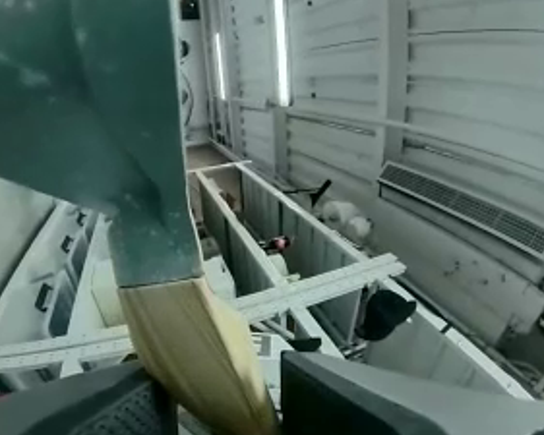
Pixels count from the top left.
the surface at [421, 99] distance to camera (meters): 2.00
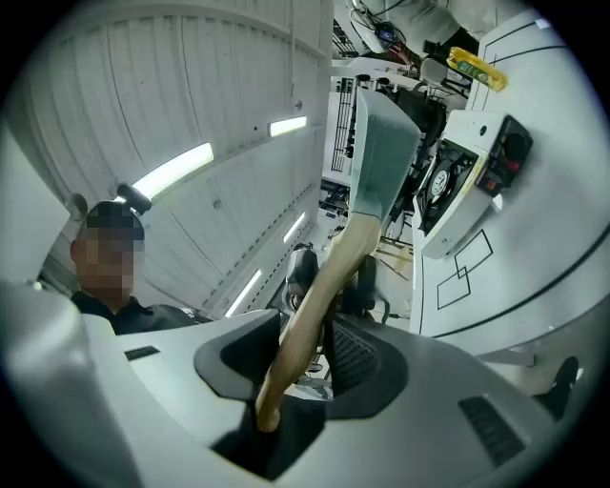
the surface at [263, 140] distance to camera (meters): 2.00
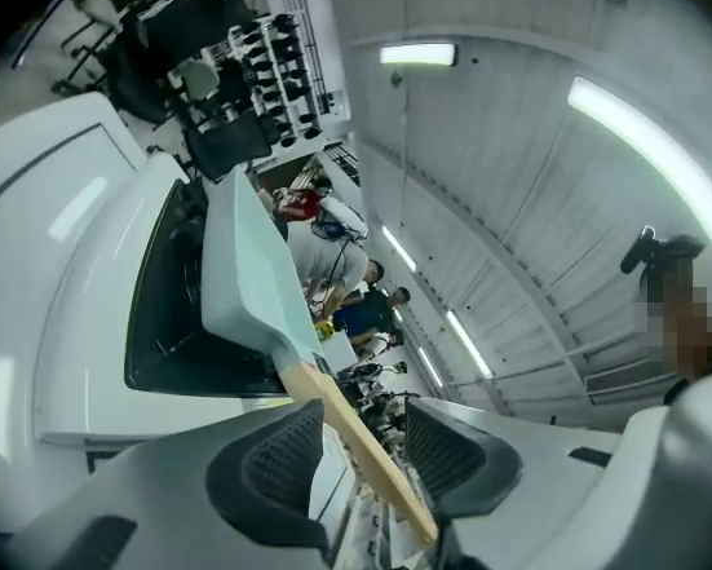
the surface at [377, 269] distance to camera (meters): 1.64
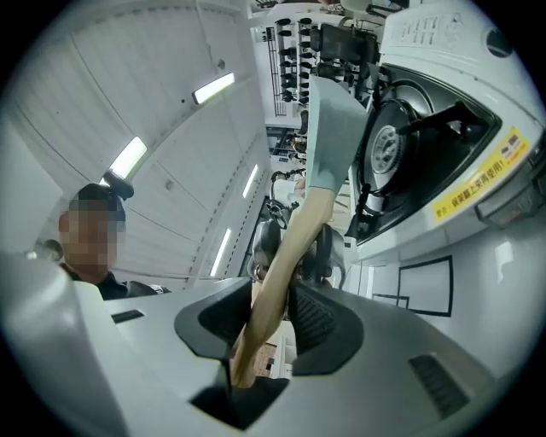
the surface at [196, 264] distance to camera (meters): 2.41
